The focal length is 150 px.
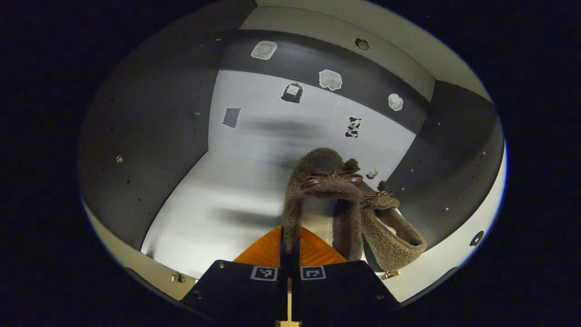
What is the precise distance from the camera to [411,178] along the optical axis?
0.28m

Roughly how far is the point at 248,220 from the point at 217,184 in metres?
0.10

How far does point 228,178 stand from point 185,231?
5.65 inches

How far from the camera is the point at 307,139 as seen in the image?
1.001ft

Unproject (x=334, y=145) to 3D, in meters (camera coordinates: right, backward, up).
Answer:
(0.098, -0.314, 0.051)

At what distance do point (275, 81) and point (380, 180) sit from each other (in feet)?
1.34

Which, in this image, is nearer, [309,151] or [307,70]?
[307,70]

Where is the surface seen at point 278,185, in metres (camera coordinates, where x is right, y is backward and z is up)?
(-0.024, -0.282, -0.044)

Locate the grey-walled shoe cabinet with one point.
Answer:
[150,123]

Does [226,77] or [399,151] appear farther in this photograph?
[399,151]

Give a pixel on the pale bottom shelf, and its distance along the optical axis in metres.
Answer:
(218, 204), 0.204 metres

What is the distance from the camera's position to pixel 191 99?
0.542ft

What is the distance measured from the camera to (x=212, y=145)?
0.31m

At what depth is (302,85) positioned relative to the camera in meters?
0.23

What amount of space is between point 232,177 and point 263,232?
0.14m

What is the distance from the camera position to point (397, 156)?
331mm

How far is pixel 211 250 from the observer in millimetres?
134

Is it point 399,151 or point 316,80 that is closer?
point 316,80

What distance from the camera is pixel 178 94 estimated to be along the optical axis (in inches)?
4.96
